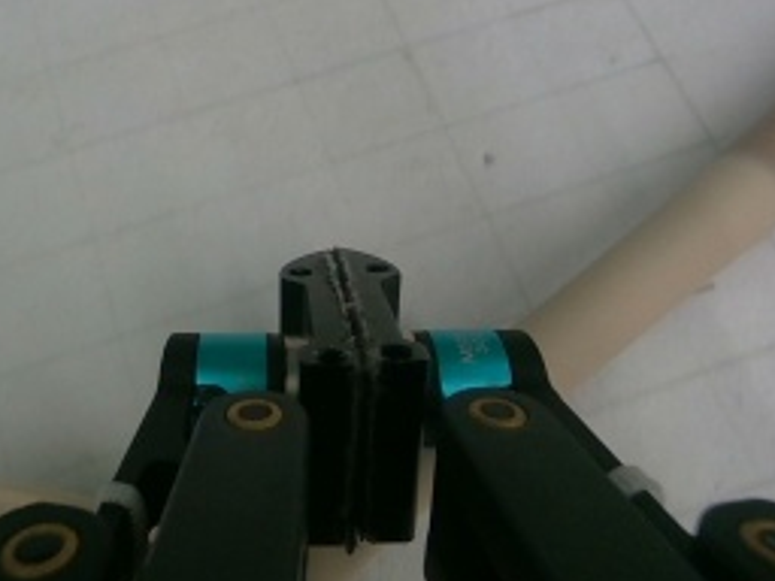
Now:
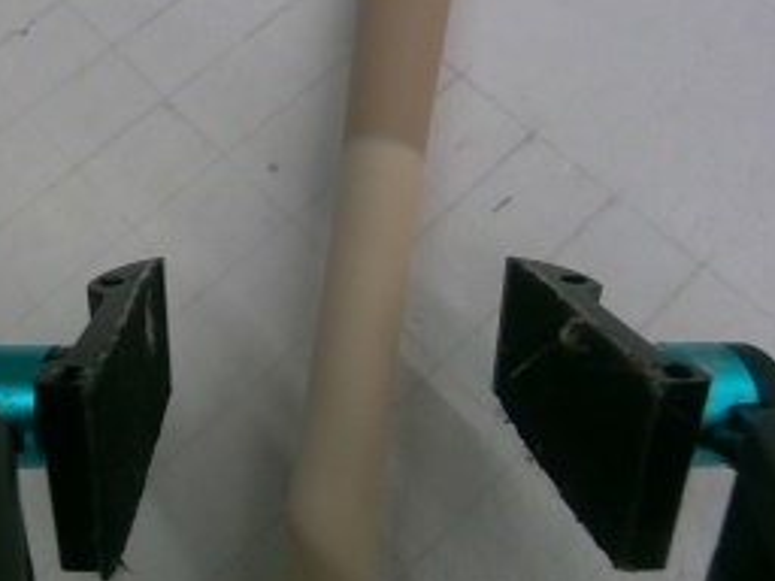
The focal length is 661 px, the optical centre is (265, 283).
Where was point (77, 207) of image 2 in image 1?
[284, 119]
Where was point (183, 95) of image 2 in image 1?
[425, 50]
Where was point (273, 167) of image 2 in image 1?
[489, 158]
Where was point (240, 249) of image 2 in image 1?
[428, 225]
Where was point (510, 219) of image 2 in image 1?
[708, 306]
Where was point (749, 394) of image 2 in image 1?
on the gripper
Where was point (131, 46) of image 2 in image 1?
out of view
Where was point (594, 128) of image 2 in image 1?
out of view
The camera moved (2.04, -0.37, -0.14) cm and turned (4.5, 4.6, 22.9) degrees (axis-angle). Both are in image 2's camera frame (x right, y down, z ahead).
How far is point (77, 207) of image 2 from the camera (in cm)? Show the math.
Same point in image 1: (284, 119)
Lens distortion: small
Without the rotation = (284, 119) rotated by (-4.5, -4.6, -22.9) degrees = (178, 187)
Disparity in x = 178 - 77 = 101 px
Pixels from centre = 178 - 265 = -87 px
Depth = (focal length · move right - pixels from centre · move ahead) / disparity = (661 · 2.04 - (-87) · (-0.14)) / 101 = (1348.44 - 12.18) / 101 = 1336.26 / 101 = 13.2 cm
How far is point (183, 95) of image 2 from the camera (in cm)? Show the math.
Same point in image 1: (425, 50)
Lens distortion: small
Without the rotation = (425, 50) rotated by (-4.5, -4.6, -22.9) degrees = (279, 76)
Disparity in x = 279 - 183 = 96 px
Pixels from centre = 279 - 265 = 14 px
Depth = (focal length · move right - pixels from centre · move ahead) / disparity = (661 · 2.04 - 14 · (-0.14)) / 96 = (1348.44 - (-1.96)) / 96 = 1350.4 / 96 = 14.1 cm
